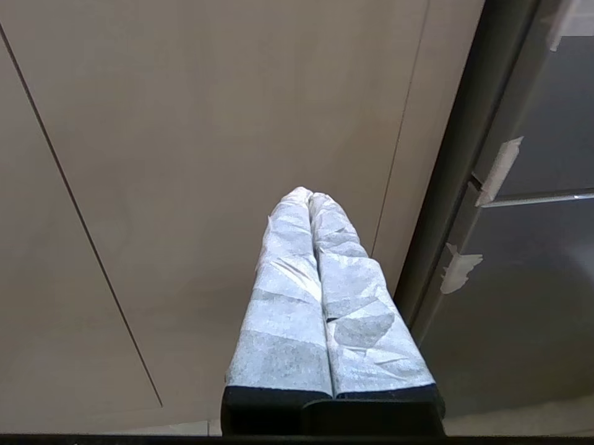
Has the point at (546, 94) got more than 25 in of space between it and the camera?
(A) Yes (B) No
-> (B) No
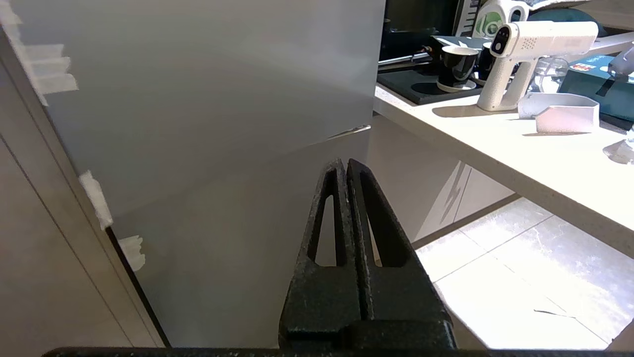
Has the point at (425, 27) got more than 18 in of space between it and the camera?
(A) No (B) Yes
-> (B) Yes
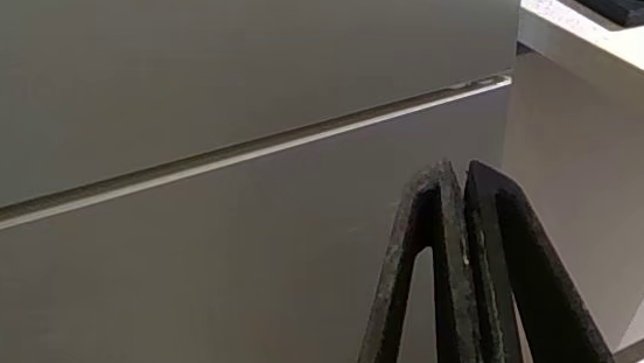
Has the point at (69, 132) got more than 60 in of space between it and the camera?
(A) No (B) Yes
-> (A) No
